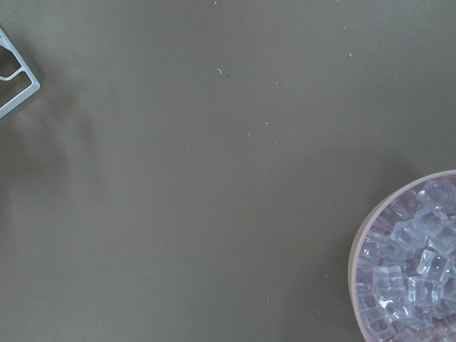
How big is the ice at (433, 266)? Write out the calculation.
True size ≈ 2.7 cm
Edges: (420, 260), (446, 273)
Size in pixels = √((446 - 420)² + (273 - 260)²) = 29 px
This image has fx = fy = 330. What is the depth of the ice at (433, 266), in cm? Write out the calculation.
Depth = focal length · true size / size in pixels = 330 · 2.7 / 29 = 30.7 cm
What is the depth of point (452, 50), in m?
0.381
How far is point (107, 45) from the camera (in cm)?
40.7
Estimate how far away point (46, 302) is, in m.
0.390
